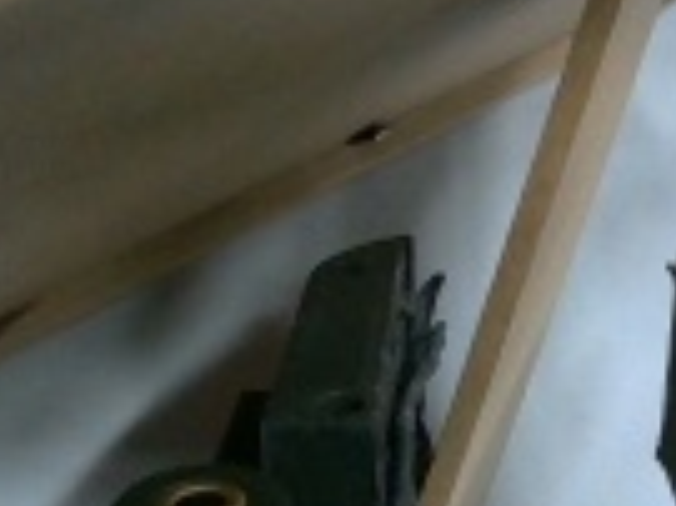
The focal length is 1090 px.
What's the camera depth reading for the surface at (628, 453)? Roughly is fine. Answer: 139 millimeters
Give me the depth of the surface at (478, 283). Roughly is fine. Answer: 150 millimeters
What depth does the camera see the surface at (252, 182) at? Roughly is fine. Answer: 139 millimeters
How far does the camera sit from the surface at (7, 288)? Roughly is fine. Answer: 118 millimeters
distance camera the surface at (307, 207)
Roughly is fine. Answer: 154 millimeters
